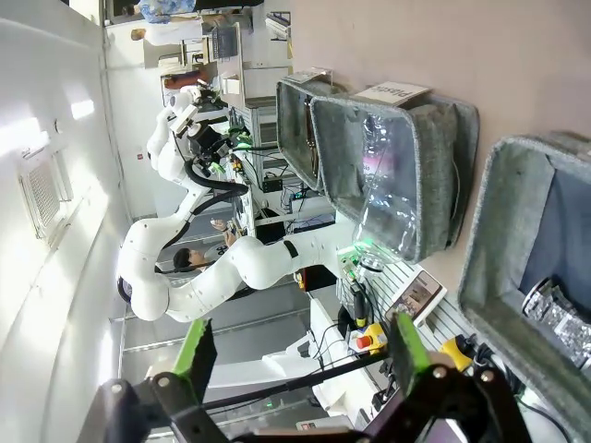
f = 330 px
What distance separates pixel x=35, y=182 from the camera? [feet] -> 7.2ft
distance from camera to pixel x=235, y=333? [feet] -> 11.3ft
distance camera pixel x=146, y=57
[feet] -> 14.8ft
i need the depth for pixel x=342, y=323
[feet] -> 3.9ft
